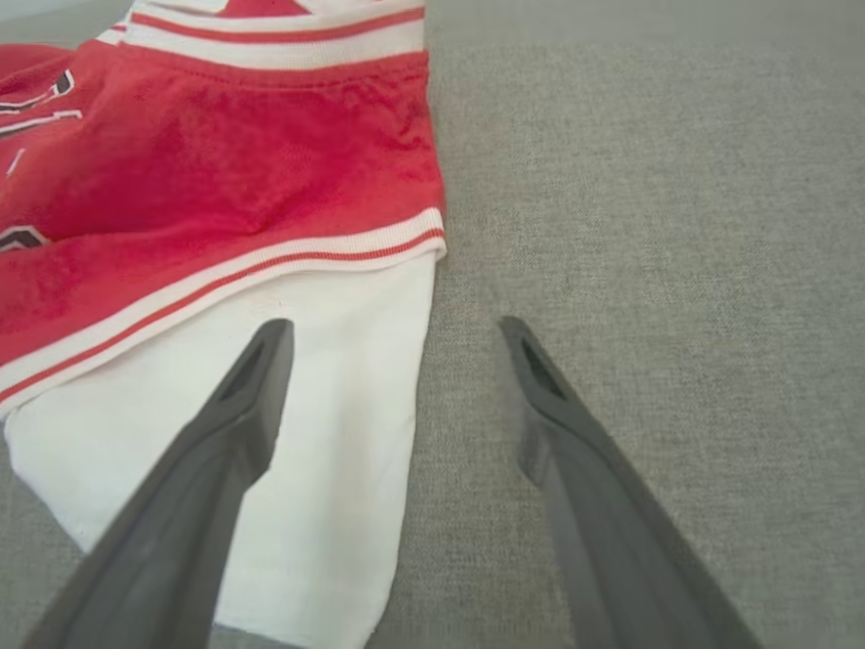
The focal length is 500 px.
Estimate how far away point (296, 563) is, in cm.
12.6
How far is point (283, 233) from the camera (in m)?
0.169
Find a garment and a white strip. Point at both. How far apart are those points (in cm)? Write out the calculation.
Garment: at (48, 222), depth ~ 16.9 cm
White strip: at (390, 41), depth ~ 16.2 cm
Gap in the image plane ~ 13.1 cm
Depth gap = 16.9 - 16.2 = 0.7 cm
Straight-line distance = sqrt(gap in the image plane**2 + depth gap**2) = sqrt(13.1**2 + 0.7**2) = 13.1 cm
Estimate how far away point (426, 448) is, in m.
0.137
